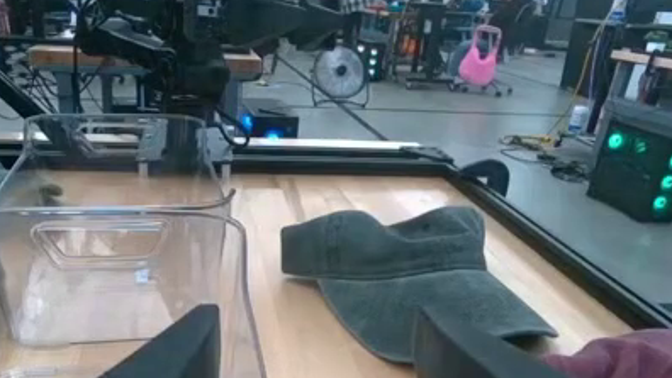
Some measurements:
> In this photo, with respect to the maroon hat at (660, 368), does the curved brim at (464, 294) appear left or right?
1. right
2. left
2
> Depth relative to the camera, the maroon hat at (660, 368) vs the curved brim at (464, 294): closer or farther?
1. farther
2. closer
2
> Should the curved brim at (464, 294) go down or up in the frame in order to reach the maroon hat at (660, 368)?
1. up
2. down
2
